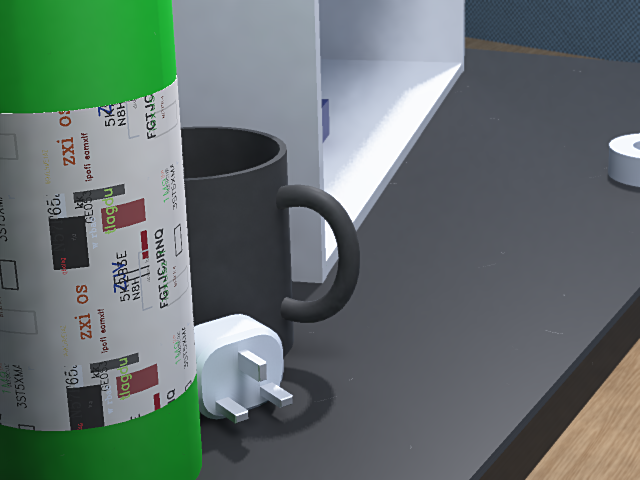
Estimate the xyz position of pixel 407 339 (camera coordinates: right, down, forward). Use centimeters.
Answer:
(4.2, 4.7, 62.5)

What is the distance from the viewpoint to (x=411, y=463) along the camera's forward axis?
515mm

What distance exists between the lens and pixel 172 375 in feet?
1.575

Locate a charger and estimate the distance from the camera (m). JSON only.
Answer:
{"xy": [238, 367], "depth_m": 0.549}

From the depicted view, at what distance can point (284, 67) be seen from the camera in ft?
2.163

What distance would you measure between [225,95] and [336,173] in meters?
0.190

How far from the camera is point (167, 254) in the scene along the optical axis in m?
0.466

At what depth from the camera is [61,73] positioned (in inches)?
16.60

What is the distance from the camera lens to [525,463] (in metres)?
0.552

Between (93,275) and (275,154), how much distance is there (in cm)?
18.2

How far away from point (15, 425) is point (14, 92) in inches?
4.80

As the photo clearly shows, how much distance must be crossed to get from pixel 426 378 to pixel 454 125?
1.407 ft

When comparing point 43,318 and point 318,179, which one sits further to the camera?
point 318,179

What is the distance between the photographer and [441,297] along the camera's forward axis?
2.204ft

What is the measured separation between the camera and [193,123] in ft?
2.237

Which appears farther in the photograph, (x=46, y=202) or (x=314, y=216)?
(x=314, y=216)

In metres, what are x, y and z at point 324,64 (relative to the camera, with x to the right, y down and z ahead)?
(0.004, -0.154, 1.155)

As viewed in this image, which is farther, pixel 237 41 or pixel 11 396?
pixel 237 41
